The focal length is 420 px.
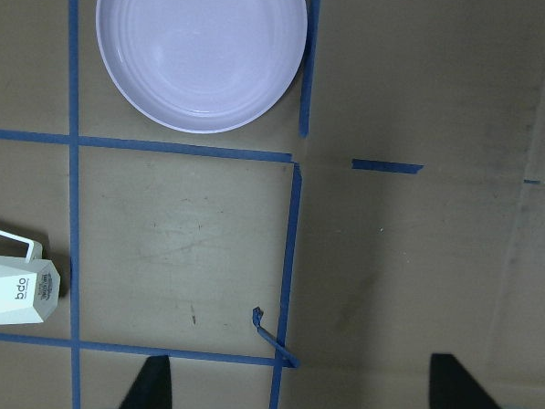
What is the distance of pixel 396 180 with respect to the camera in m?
0.447

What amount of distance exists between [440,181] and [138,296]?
0.357 m

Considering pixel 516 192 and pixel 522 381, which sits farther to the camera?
pixel 522 381

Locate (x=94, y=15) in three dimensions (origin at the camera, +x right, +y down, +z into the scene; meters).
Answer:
(-0.177, -0.188, 0.419)

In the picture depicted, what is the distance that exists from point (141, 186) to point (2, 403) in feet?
1.096

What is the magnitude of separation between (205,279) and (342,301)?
15.7 centimetres

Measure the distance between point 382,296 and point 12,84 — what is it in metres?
0.456

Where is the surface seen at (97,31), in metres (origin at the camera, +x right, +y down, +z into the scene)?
(-0.166, -0.164, 0.400)

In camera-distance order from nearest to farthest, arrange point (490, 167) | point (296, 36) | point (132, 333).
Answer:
point (296, 36)
point (490, 167)
point (132, 333)

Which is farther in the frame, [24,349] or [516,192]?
[24,349]

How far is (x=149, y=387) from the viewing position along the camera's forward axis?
0.121 m

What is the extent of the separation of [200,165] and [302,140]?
0.111 metres

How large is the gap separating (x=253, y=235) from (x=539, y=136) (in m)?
0.316

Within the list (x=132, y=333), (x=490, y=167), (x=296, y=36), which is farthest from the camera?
(x=132, y=333)

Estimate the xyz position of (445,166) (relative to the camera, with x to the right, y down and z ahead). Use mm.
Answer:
(182, -40, 443)

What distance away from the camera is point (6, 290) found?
416mm

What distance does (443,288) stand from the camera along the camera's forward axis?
47.2cm

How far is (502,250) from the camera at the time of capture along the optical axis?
46.1cm

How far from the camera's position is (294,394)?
505 mm

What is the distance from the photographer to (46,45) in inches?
16.77

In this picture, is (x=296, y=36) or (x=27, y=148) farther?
(x=27, y=148)

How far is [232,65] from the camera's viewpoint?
0.421 meters

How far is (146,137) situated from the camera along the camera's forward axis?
1.455 feet
